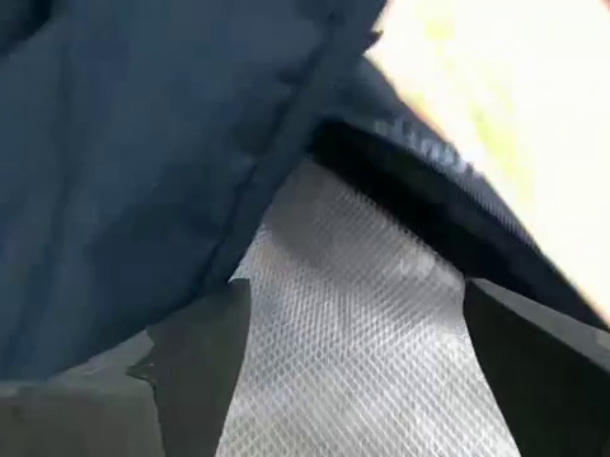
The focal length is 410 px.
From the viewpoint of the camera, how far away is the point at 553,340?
0.227ft

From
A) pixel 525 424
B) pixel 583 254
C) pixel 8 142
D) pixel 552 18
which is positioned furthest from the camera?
pixel 552 18

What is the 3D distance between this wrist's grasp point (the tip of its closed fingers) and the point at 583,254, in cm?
16.2

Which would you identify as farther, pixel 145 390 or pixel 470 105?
pixel 470 105

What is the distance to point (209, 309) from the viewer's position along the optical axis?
86 mm

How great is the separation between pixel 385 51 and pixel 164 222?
0.194m

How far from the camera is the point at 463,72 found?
250mm

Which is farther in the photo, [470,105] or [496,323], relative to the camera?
[470,105]

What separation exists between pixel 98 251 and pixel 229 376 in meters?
0.074

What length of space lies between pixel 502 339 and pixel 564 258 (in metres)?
0.154

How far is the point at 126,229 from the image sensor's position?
0.138 meters

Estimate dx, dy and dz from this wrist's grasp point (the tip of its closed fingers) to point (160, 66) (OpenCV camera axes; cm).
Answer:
(-6.8, -7.5, 3.9)

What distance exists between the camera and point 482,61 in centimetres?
25.1

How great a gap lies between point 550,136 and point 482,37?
80mm

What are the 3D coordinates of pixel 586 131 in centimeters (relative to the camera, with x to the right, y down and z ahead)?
(16.3, -5.6, 22.8)

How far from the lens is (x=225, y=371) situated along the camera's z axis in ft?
0.287

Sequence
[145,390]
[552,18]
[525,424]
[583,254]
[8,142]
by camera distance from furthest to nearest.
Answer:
[552,18] > [583,254] > [8,142] > [525,424] > [145,390]

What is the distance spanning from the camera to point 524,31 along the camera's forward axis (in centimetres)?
25.4

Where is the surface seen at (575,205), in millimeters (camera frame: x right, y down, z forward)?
(148, -13, 215)

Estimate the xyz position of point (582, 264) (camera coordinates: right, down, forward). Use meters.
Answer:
(0.145, 0.019, 0.205)

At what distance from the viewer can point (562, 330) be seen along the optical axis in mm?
71

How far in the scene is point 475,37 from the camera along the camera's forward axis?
0.258 metres

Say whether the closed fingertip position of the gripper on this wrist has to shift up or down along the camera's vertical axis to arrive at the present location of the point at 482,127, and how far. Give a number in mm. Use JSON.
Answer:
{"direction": "up", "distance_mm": 78}

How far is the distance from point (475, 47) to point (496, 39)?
0.57 inches

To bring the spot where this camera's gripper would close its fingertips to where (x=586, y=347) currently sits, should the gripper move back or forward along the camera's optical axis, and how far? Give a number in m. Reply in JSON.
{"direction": "back", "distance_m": 0.044}

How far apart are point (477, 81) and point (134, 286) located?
0.223 m

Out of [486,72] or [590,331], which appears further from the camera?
[486,72]
